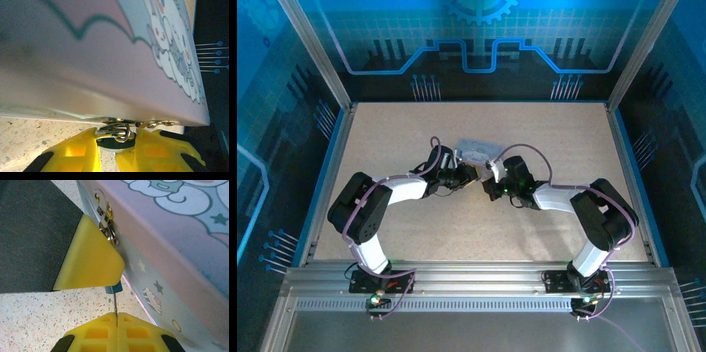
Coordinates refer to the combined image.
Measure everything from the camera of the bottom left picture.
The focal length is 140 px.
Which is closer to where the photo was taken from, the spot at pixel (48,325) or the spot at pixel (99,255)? The spot at pixel (99,255).
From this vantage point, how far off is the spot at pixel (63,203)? ~55mm.
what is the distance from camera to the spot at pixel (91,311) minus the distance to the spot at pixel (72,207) ~104mm.
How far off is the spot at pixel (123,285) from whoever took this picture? ~161mm.
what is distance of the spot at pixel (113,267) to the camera ~77mm.
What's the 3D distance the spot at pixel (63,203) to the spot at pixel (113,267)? ~38mm.
